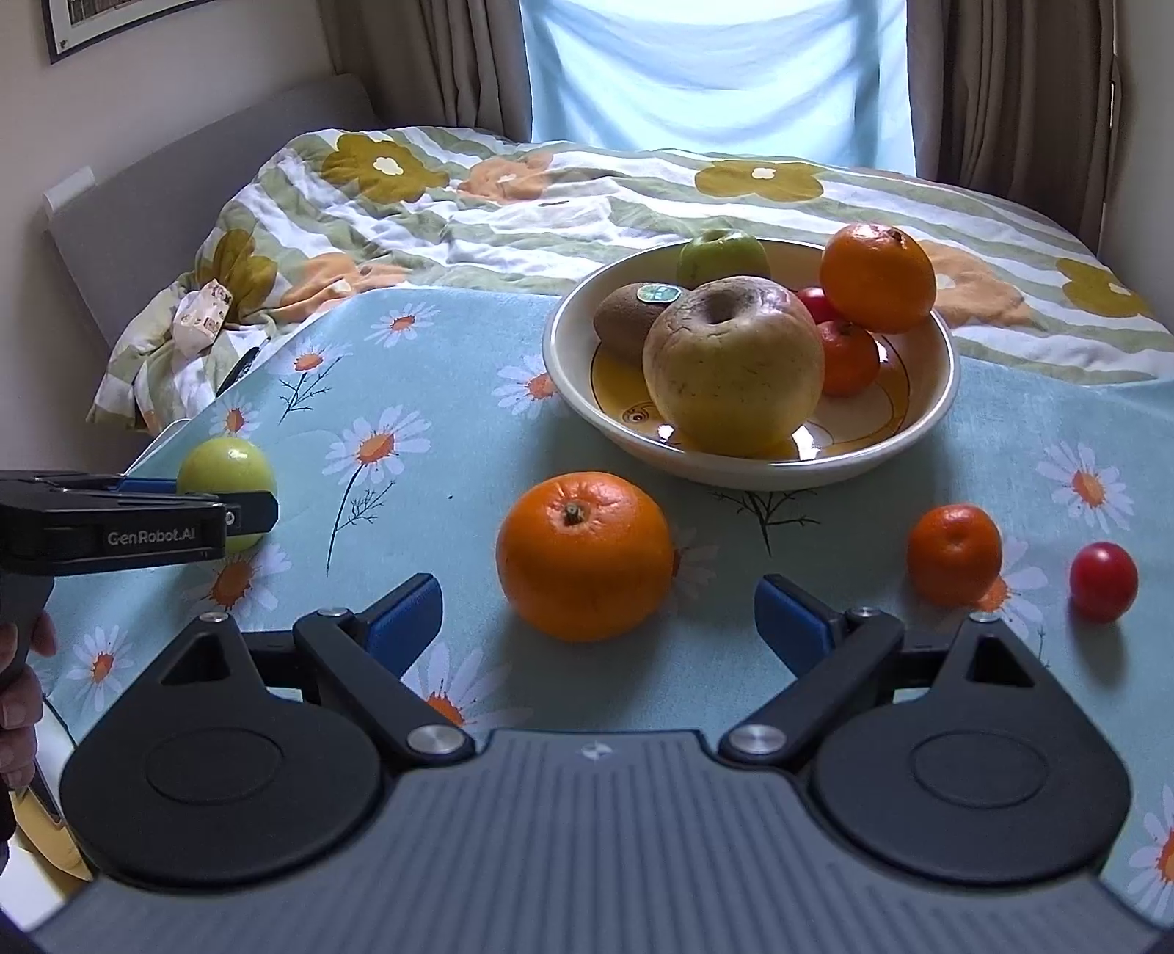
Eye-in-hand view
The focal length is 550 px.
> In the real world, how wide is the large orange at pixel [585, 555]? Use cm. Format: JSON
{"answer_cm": 5.7}
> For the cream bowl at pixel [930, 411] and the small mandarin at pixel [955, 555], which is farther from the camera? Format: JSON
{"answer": "cream bowl"}
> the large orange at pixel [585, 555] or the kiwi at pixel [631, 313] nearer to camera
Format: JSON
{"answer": "large orange"}
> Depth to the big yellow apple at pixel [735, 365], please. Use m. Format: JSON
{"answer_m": 0.182}
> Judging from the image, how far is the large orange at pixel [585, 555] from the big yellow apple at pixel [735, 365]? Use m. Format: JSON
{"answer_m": 0.082}
